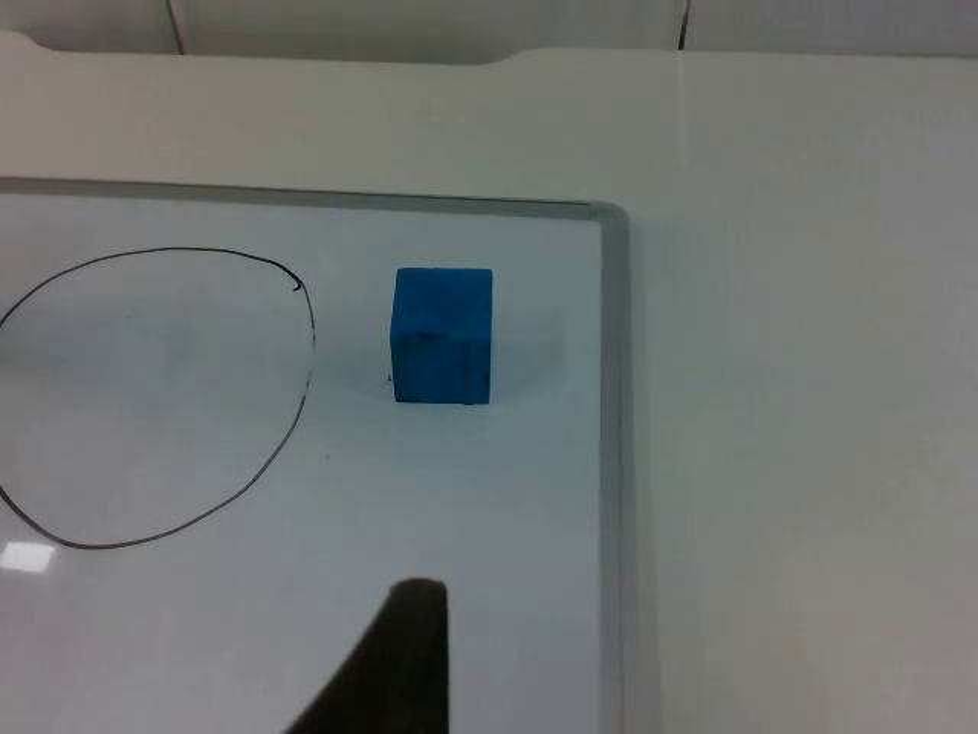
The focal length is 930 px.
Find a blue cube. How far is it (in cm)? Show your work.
Position in the image: (443, 305)
Edges: (439, 402), (442, 269)
Size in the image = √((442 - 439)² + (402 - 269)²) = 133 px
Actual size ≈ 6.7 cm
Depth = focal length · actual size / size in the image = 930 · 6.7 / 133 = 46.8 cm
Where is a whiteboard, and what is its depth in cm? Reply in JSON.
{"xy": [161, 373], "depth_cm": 49.1}
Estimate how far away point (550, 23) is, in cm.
71.6
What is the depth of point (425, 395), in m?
0.47
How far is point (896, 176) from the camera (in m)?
0.60
